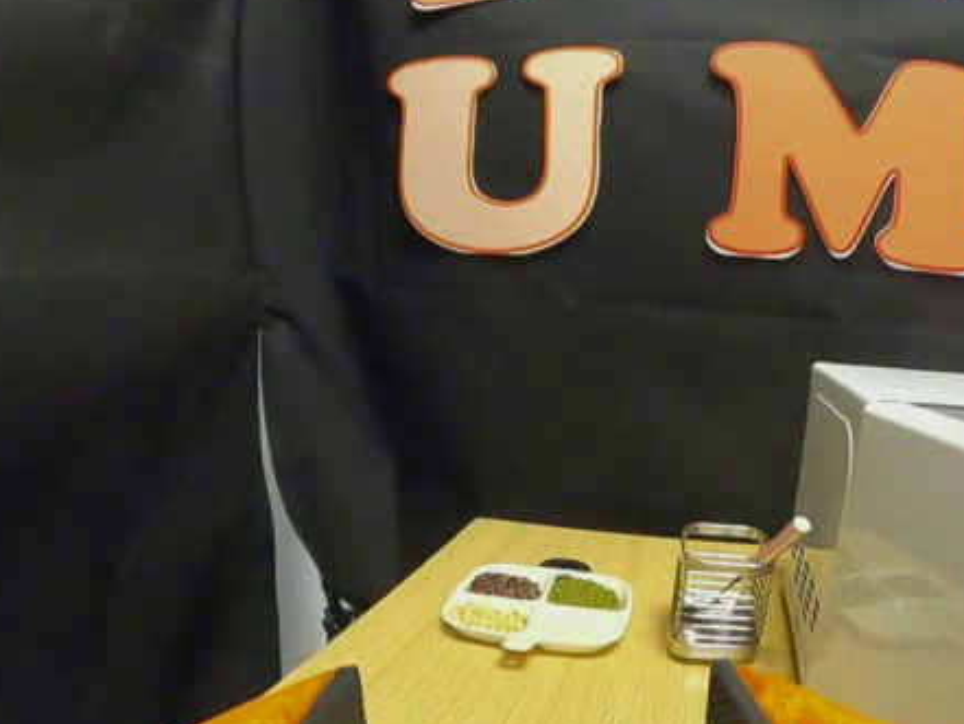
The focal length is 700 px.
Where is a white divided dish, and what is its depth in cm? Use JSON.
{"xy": [521, 624], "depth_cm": 54.0}
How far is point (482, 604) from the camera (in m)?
0.572
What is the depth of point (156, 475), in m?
0.784
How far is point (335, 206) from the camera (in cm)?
99.4
